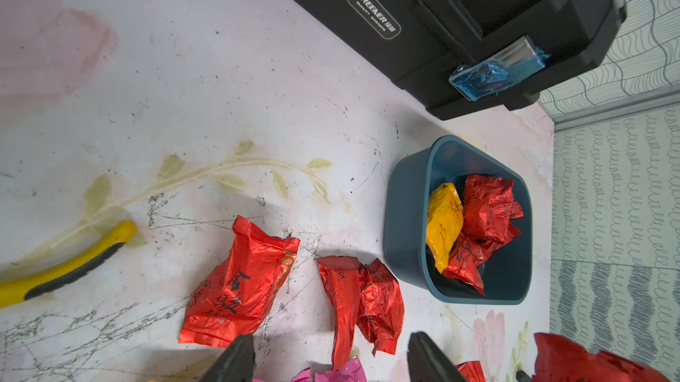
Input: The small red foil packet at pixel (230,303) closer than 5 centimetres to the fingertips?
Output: no
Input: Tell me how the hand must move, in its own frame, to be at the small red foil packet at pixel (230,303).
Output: 6.8 centimetres left / 4.8 centimetres down / 6.5 centimetres forward
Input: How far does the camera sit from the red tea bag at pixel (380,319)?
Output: approximately 25.3 centimetres
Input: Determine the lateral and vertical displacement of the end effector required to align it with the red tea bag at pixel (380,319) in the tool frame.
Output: 4.9 centimetres right / 12.2 centimetres down
